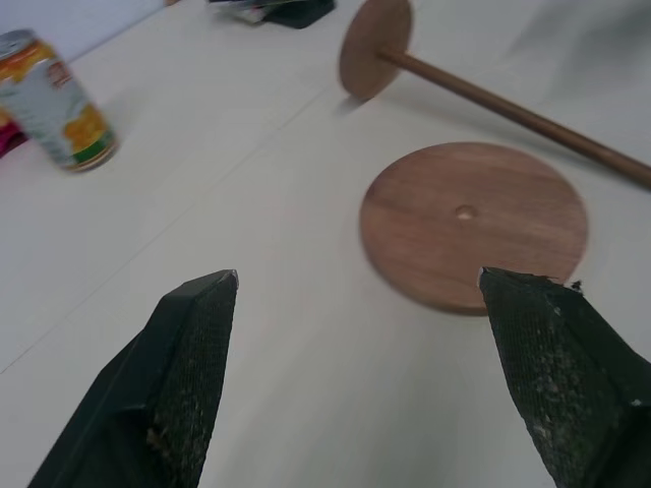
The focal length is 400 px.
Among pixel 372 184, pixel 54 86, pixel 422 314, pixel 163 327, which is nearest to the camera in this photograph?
pixel 163 327

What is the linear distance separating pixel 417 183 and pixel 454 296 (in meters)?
0.09

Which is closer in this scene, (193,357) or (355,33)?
(193,357)

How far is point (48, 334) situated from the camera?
28.0 centimetres

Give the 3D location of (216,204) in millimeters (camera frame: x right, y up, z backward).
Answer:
(-89, 33, -324)

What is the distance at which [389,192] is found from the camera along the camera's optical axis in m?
0.27

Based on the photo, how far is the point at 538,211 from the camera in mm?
238

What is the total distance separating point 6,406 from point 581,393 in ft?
1.04

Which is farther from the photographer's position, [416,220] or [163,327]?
[416,220]

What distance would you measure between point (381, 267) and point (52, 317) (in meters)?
0.24

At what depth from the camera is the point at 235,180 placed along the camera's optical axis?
0.34 meters

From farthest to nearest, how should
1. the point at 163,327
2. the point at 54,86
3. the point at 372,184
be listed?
the point at 54,86 → the point at 372,184 → the point at 163,327

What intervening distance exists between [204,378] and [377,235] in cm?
18.5

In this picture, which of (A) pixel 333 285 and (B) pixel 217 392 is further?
(A) pixel 333 285

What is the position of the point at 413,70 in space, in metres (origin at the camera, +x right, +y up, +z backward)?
(0.072, 0.143, -0.326)

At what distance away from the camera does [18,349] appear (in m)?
0.28

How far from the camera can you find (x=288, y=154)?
34.3 cm

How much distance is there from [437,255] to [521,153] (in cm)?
10.3

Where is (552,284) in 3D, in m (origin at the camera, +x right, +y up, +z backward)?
(0.046, -0.008, -0.080)

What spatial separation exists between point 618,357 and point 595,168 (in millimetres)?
257

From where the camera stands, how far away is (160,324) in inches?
2.75

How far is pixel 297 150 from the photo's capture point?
1.127 feet

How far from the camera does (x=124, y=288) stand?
290 millimetres
